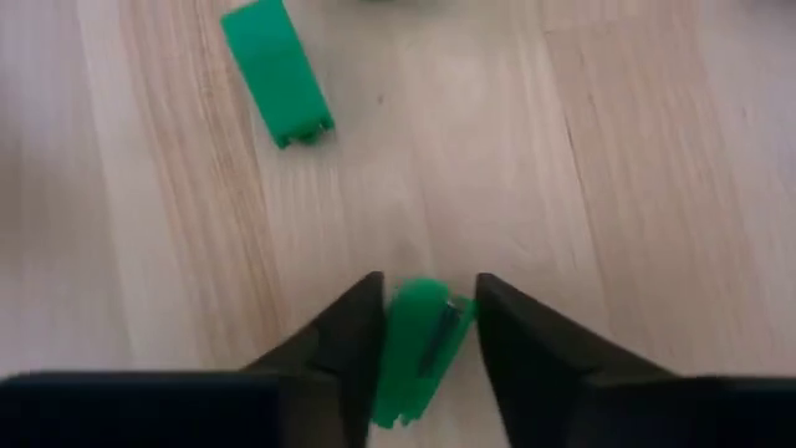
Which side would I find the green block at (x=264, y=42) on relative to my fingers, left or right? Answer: left
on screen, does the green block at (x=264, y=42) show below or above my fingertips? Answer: The green block at (x=264, y=42) appears above the fingertips in the photo.
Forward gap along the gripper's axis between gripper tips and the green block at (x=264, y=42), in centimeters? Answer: Estimated 2.0 centimeters.
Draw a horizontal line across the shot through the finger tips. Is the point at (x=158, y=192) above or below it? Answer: In the shot, the point at (x=158, y=192) is above the finger tips.
